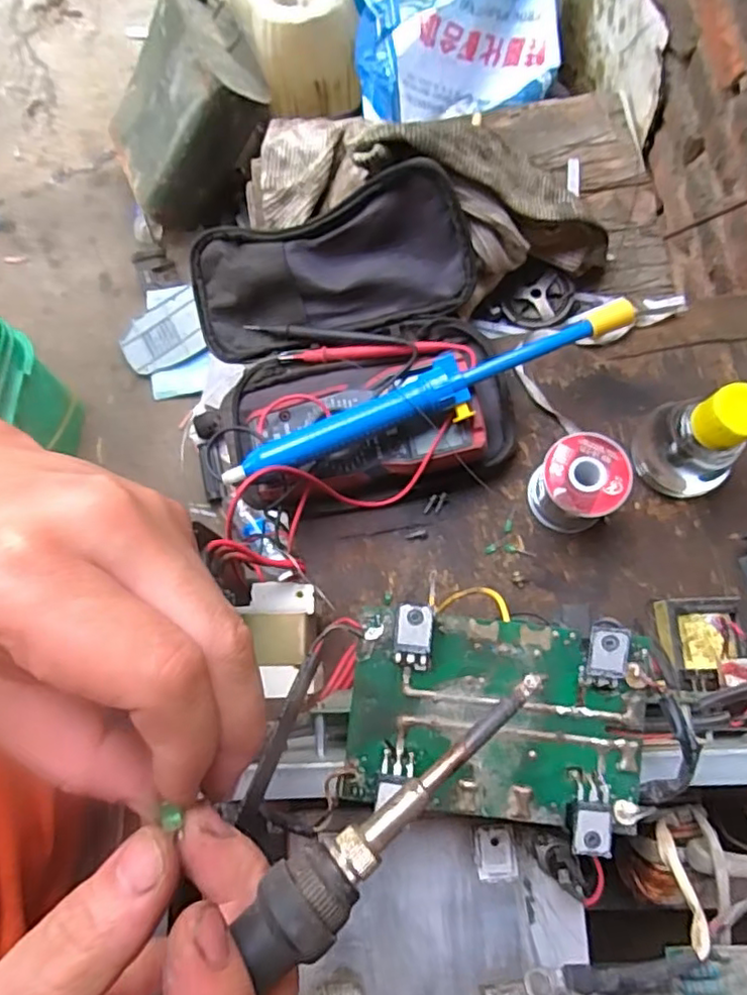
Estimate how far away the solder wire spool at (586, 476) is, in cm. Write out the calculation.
Edges: (528, 482), (633, 482)
True size ≈ 8.2 cm
Size in the image = 633 - 528 = 105 px
Focal length ≈ 630 px
Distance from the camera = focal length * true size / size in the image = 630 * 8.2 / 105 = 49.2 cm
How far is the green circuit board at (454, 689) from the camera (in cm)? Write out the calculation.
Edges: (351, 691), (641, 755)
True size ≈ 12.7 cm
Size in the image = sqrt((641 - 351)^2 + (755 - 691)^2) = 297 px
Distance from the camera = focal length * true size / size in the image = 630 * 12.7 / 297 = 26.9 cm
